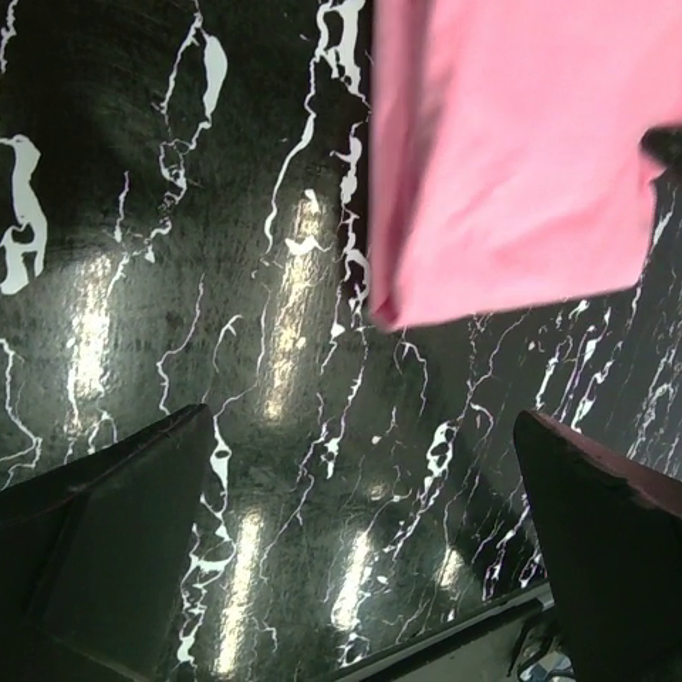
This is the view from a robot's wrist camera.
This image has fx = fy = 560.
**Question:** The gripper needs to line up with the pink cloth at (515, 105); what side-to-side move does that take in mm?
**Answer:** 70 mm to the right.

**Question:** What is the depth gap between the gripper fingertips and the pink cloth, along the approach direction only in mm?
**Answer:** ~178 mm.

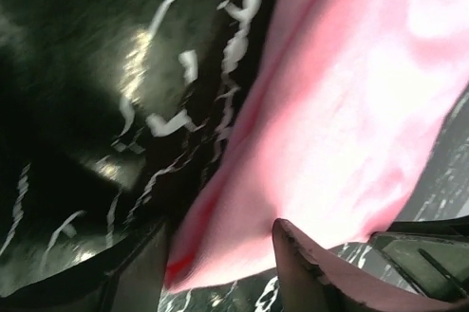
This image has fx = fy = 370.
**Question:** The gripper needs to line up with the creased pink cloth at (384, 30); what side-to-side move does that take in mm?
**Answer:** 70 mm to the right.

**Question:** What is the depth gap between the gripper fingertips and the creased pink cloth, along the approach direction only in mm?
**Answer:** ~67 mm.

